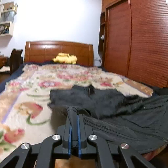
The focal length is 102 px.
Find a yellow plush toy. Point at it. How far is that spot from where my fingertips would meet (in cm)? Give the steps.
Where the fingertips would meet: pixel (75, 117), depth ≈ 13.1 cm
Yellow plush toy: pixel (65, 58), depth ≈ 180.5 cm
Ahead = object depth - fingertip depth = 180.5 - 13.1 = 167.4 cm
Right of the fingertips ≈ -18.4 cm
Down from the fingertips ≈ -64.6 cm
Distance = √(ahead² + right² + down²) = √(167.4² + (-18.4)² + (-64.6)²) = 180.4 cm
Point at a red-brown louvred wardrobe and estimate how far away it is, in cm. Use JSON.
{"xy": [142, 42], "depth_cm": 95.5}
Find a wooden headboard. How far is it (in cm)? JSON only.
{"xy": [59, 51], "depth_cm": 193.1}
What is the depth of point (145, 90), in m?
0.778
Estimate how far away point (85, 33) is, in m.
2.013
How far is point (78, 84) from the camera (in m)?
0.922
